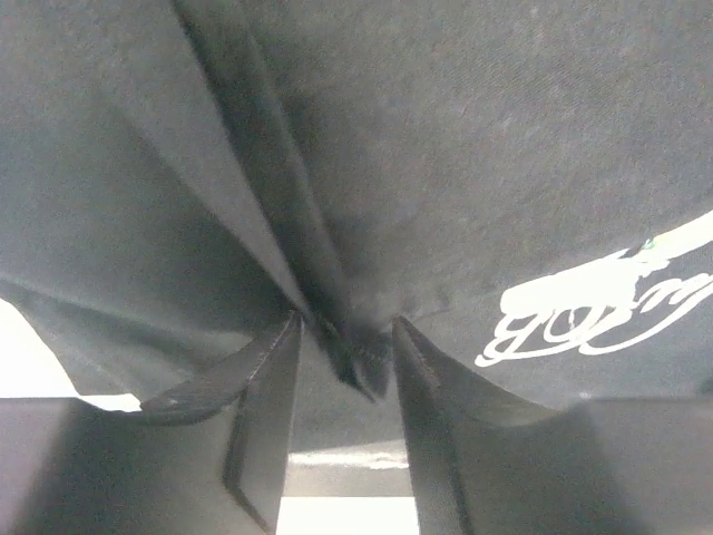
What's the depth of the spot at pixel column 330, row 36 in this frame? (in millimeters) 107 mm
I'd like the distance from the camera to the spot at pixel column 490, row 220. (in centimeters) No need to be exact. 14 cm
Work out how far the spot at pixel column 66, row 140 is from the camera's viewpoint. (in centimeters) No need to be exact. 11 cm
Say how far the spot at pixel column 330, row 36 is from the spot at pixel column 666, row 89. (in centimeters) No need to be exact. 9 cm
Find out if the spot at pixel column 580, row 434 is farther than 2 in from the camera no
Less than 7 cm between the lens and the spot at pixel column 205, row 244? no
